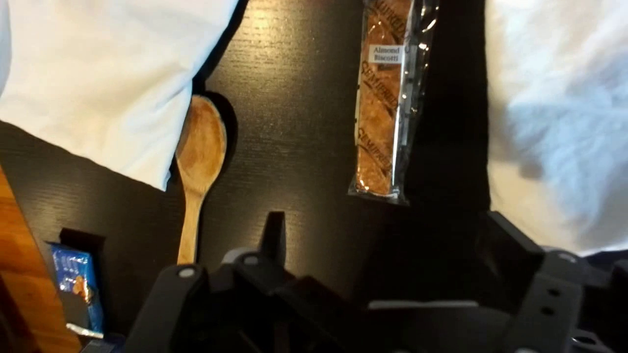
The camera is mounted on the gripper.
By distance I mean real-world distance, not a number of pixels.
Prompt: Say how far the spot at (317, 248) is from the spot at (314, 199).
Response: Around 0.050 m, point to point.

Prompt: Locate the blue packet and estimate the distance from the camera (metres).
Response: (78, 287), 0.395 m

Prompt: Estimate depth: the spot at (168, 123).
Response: 0.273 m, roughly.

